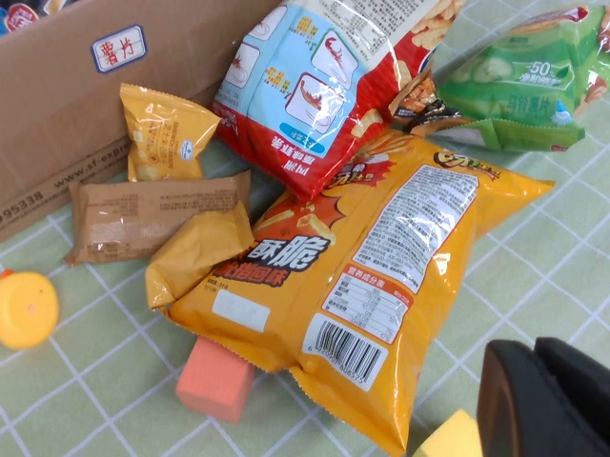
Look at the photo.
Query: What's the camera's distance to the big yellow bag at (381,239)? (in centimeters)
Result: 34.7 cm
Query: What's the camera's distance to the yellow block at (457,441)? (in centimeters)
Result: 31.8 cm
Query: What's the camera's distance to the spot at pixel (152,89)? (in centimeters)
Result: 42.5 cm
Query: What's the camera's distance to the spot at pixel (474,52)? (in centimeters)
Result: 56.5 cm
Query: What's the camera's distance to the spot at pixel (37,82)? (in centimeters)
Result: 36.2 cm
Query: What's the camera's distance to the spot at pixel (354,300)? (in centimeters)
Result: 32.3 cm
